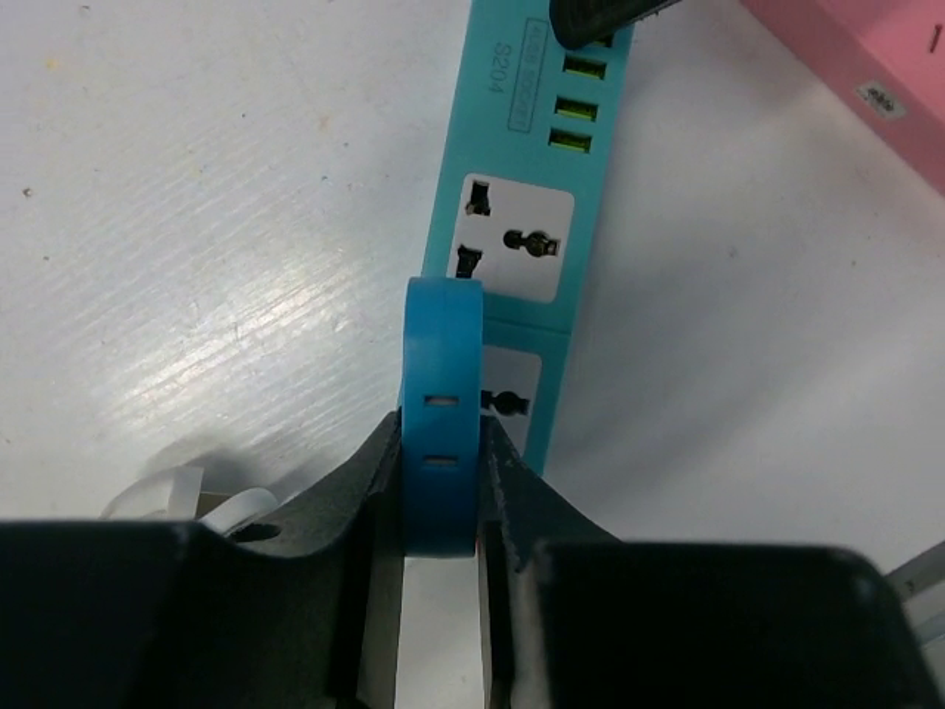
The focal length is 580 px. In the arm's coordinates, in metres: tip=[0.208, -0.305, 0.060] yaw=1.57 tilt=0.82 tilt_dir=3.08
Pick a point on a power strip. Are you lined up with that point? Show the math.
Power strip: at (536, 104)
Going straight down, the gripper lands at: (444, 397)
Error right in the image ≈ 0.026 m
Error up in the image ≈ 0.090 m
Image right, in the arm's axes = (cos(yaw), sin(yaw)) = (cos(1.57), sin(1.57)) = (0.001, 1.000)
Image up, in the arm's axes = (-sin(yaw), cos(yaw)) = (-1.000, 0.001)
Move = error right × image right + error up × image up = 0.026 × (0.001, 1.000) + 0.090 × (-1.000, 0.001) = (-0.090, 0.026) m
Target = tip + move = (0.208, -0.305) + (-0.090, 0.026) = (0.118, -0.279) m
Distance to move = √((-0.090)² + 0.026²) = 0.094 m
Lined up (within 0.02 m)? 0.094 ≥ 0.02, so no
